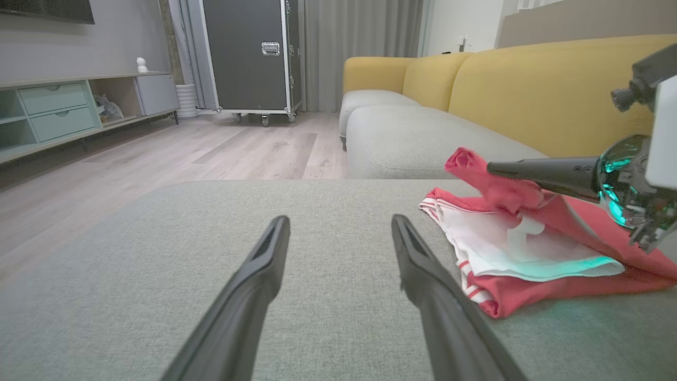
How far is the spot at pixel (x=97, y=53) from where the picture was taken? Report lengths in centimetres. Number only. 206.6
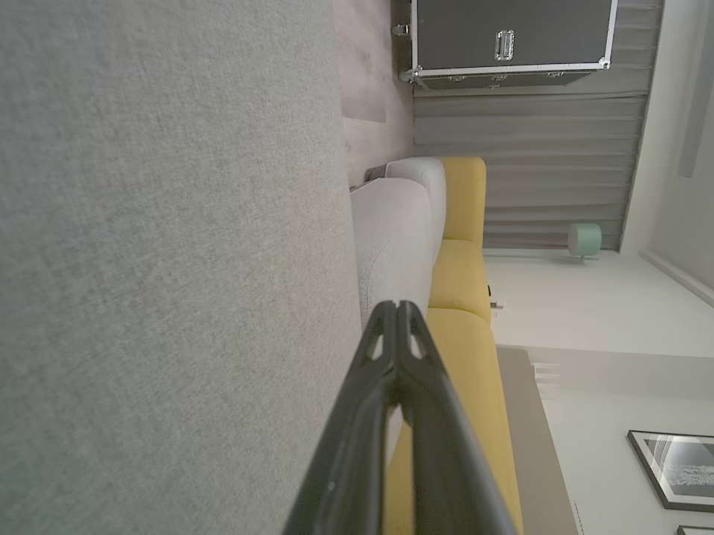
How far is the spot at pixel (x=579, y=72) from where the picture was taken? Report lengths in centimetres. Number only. 213.4
